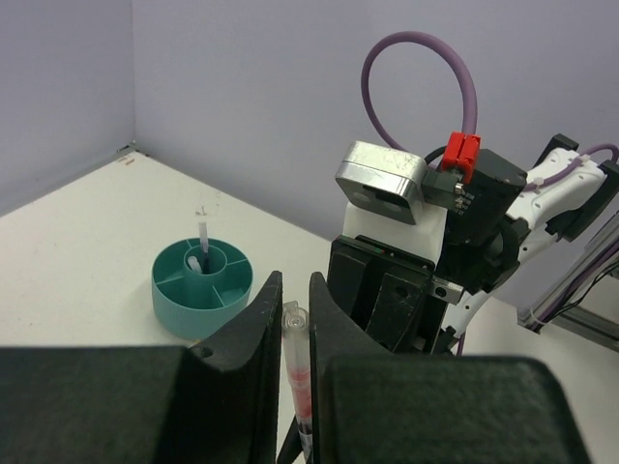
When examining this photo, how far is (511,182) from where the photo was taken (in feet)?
0.78

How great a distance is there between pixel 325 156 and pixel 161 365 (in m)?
0.79

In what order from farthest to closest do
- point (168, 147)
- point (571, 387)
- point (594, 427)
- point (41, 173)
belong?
point (168, 147), point (41, 173), point (571, 387), point (594, 427)

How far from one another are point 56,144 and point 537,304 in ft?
3.43

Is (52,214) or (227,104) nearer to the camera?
(52,214)

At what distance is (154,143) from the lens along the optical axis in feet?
3.13

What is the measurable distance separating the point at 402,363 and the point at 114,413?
2.6 centimetres

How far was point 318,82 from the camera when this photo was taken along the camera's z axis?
727 mm

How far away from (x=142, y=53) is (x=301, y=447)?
900 millimetres

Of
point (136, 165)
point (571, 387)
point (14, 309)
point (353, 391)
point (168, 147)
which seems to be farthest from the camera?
point (168, 147)

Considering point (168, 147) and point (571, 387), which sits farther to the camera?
point (168, 147)

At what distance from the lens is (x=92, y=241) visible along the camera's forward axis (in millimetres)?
675

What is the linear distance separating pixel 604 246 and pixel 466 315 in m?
0.36

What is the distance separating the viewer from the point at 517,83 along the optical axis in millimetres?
610

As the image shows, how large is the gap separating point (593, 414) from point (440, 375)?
85.0 cm

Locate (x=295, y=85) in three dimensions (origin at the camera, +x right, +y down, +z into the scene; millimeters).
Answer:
(-40, -296, 746)

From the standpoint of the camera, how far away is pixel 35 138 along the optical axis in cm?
70.4

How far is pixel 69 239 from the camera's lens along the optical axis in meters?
0.67

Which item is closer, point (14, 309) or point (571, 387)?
point (14, 309)

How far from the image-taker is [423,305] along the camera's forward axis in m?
0.21

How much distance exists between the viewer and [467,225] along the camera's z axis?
0.836ft

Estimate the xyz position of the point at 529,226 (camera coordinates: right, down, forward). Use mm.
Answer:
(200, -8, 350)

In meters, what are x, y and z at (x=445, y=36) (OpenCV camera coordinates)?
(0.213, -0.326, 0.613)
